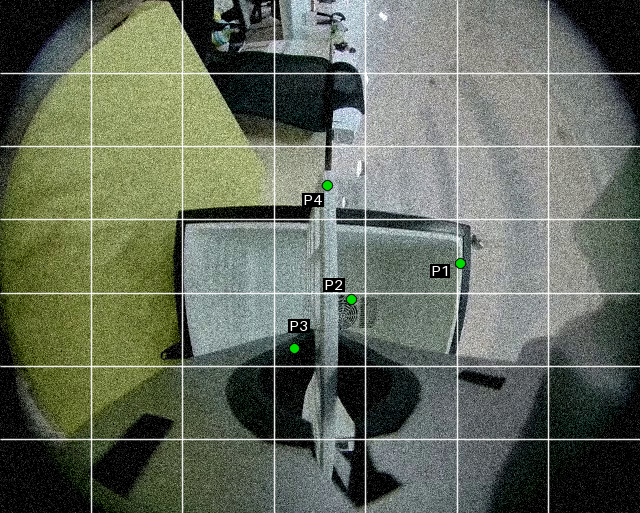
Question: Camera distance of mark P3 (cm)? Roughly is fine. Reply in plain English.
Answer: I'd say 8 cm.

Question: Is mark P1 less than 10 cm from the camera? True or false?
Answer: false

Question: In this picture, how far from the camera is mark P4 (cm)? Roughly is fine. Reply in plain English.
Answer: Its depth is about 9 cm.

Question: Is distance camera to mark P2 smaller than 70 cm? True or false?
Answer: true

